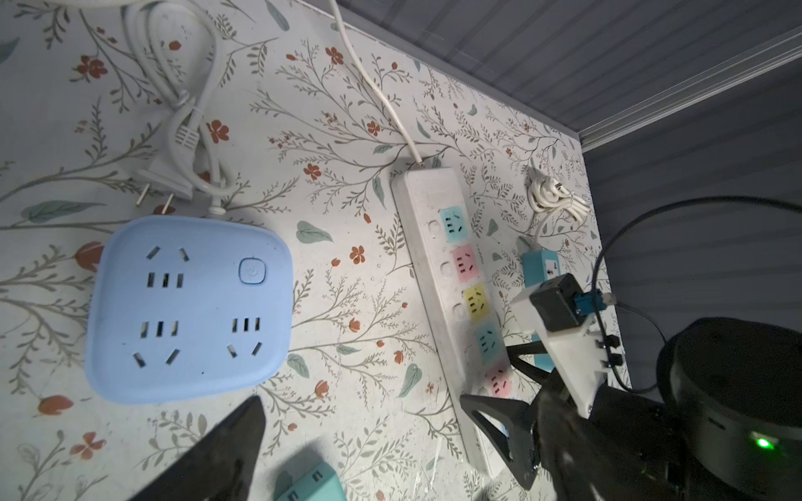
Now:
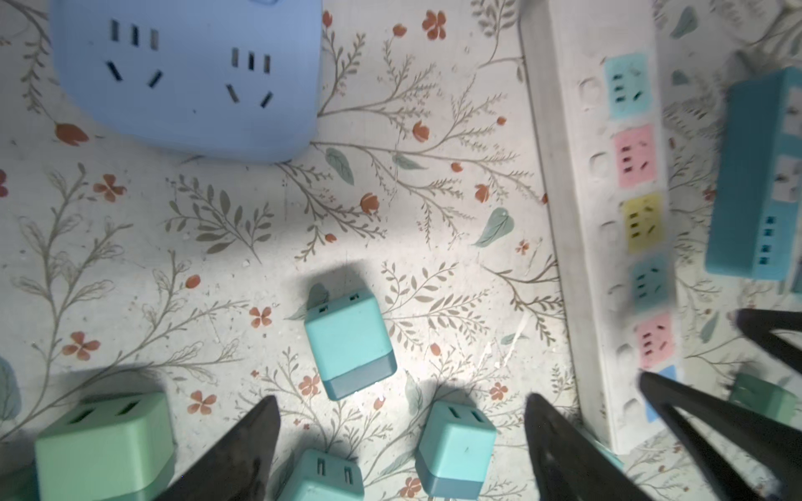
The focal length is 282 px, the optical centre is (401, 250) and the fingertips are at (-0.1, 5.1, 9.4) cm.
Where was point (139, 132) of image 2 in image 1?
[151, 401]
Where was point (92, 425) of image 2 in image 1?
out of view
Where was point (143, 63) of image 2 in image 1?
[165, 347]
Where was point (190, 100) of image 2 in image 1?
[200, 364]
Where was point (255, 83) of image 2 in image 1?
[249, 339]
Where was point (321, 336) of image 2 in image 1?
out of view
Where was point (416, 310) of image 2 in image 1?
[362, 466]
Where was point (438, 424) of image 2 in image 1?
out of view
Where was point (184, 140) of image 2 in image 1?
[189, 396]
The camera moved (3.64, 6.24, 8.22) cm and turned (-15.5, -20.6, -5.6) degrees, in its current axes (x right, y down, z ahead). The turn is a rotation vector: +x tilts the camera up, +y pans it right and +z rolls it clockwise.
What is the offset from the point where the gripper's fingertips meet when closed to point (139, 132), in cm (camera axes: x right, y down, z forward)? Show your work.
Match in image 1: (151, 401)
Lens distortion: small
Corrected for the turn = (151, 401) rotated by (15.5, 20.6, 5.6) degrees = (298, 280)
Shift in x = 298 − 139 = 159 px
Pixels from centre = 298 − 401 = -103 px
Depth = (focal length × move right − pixels from centre × move ahead) / shift = (282 × 3.64 − (-103) × 8.22) / 159 = (1026.48 − (-846.66)) / 159 = 1873.14 / 159 = 11.8 cm
Right of the camera ≈ -11.0 cm
Down from the camera ≈ -4.6 cm
From the fingertips = (right, down, depth) − fingertips = (-11.0, -4.6, 11.8) − (-0.1, 5.1, 9.4) = (-10.9, -9.7, 2.4) cm
Between the fingers? no
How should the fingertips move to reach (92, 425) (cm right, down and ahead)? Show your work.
Match in image 1: out of view, so can't triangulate
Depth by eye ≈ 12.7 cm
Right of the camera ≈ -14.0 cm
Down from the camera ≈ 7.4 cm
From the fingertips = (right, down, depth) − fingertips = (-14.0, 7.4, 12.7) − (-0.1, 5.1, 9.4) = (-13.9, 2.3, 3.3) cm
Between the fingers? no
